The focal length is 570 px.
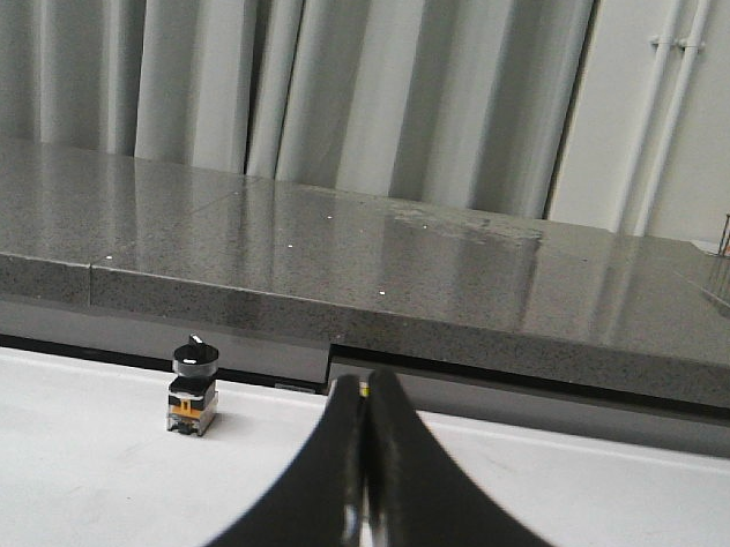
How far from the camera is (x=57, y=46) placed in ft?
3.557

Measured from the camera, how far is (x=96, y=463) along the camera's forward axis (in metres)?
0.411

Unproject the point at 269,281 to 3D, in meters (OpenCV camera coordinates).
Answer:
(-0.091, 0.007, 0.544)

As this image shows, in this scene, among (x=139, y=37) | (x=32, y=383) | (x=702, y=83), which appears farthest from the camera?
(x=139, y=37)

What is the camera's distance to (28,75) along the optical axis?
112.4cm

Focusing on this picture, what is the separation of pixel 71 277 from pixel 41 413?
12.5 cm

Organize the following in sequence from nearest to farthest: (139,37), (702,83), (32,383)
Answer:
(32,383) → (702,83) → (139,37)

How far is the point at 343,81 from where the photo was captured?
1.111 m

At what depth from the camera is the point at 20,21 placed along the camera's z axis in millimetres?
1085

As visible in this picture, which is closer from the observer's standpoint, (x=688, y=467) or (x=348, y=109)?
(x=688, y=467)

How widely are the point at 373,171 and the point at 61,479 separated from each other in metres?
0.857

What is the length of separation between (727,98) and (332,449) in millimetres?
1199

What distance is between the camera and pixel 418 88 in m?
1.076

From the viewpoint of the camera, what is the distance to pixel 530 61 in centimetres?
106.0

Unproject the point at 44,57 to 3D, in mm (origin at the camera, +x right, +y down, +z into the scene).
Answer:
(-611, -413, 1083)

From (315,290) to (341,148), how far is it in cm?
68.2

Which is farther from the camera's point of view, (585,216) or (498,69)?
(585,216)

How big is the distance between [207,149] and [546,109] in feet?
2.171

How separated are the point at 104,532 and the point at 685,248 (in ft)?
3.387

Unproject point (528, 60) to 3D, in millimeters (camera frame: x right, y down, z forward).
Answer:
(304, -397, 1059)

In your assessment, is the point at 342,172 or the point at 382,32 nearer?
the point at 382,32

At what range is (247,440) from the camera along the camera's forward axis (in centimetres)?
46.0

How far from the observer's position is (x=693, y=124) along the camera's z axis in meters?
1.042
